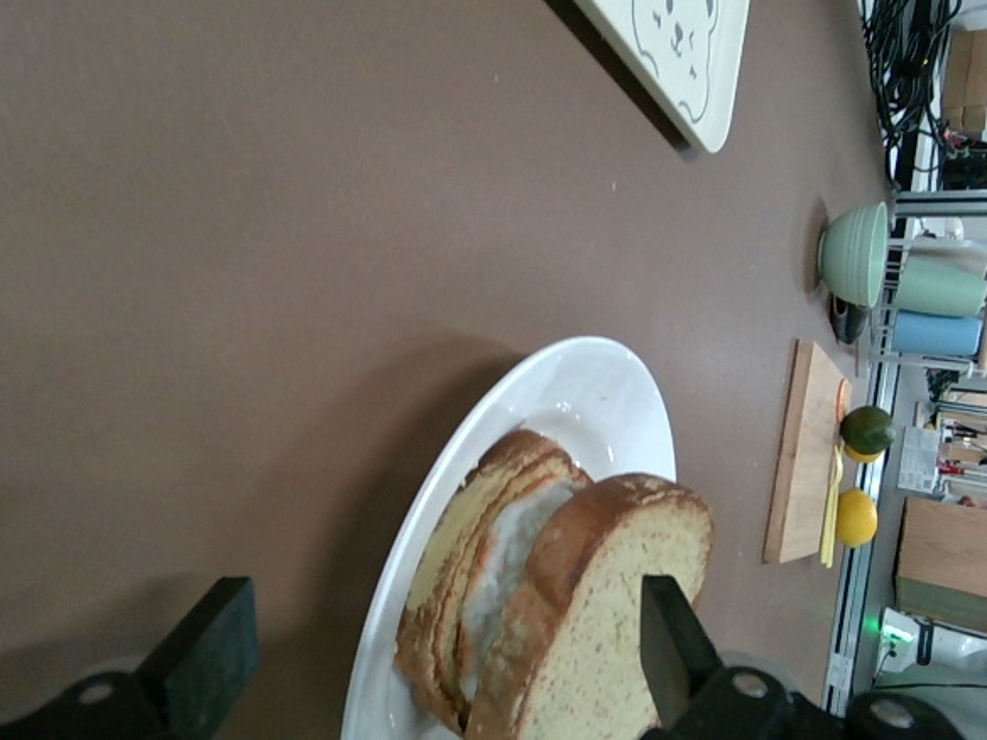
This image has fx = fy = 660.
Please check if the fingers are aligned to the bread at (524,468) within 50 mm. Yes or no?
Yes.

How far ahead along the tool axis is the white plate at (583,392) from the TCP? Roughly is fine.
Approx. 114 mm.

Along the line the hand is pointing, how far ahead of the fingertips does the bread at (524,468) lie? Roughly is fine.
76 mm forward.

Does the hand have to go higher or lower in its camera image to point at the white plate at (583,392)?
Camera frame says up.

